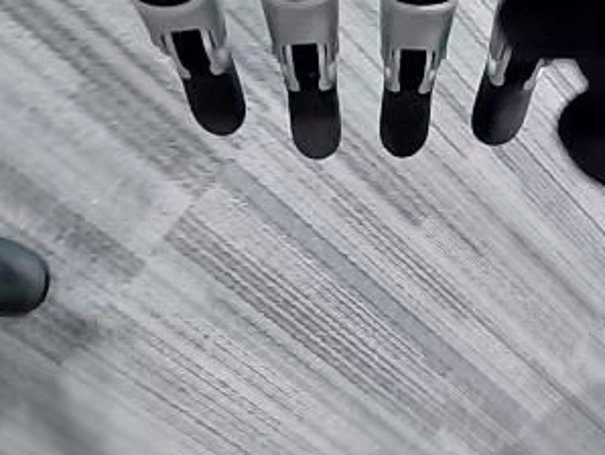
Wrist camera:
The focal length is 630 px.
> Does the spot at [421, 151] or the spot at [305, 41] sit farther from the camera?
spot at [421, 151]
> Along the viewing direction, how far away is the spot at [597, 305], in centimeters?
70.6
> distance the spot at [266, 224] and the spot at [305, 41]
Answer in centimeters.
44.0
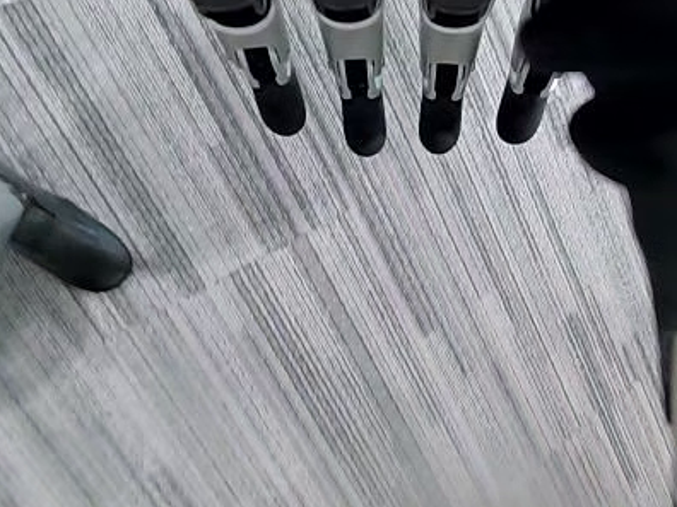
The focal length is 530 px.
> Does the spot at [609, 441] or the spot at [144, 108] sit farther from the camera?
spot at [609, 441]
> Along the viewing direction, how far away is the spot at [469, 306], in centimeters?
67.7
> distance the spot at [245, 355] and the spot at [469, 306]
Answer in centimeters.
28.2
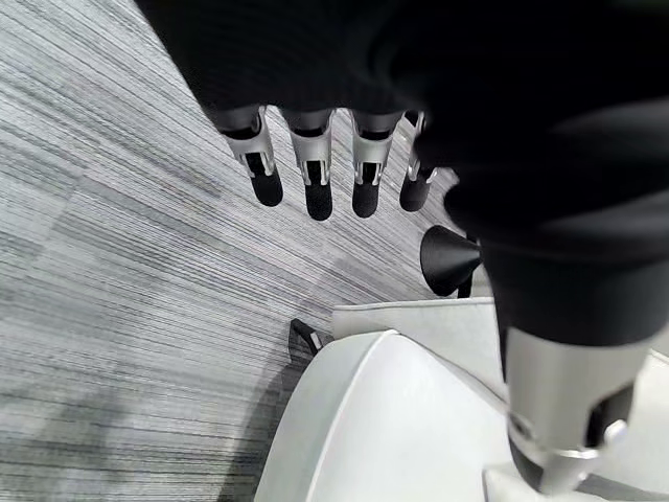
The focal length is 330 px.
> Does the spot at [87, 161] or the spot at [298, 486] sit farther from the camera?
spot at [87, 161]
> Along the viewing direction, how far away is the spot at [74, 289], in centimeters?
47.2
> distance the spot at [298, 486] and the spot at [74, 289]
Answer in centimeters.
41.3
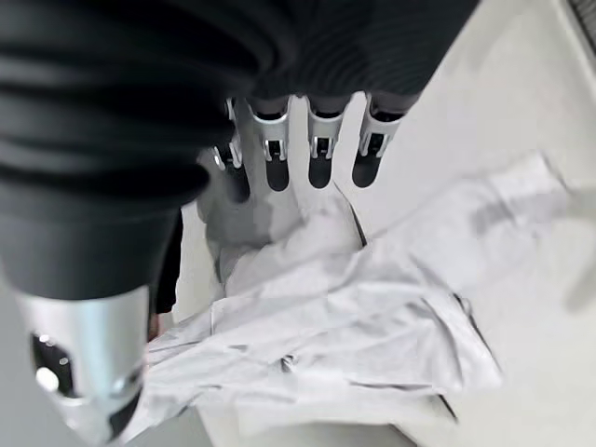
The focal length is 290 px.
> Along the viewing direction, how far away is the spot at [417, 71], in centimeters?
7.4
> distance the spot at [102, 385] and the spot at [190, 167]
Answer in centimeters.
5.6
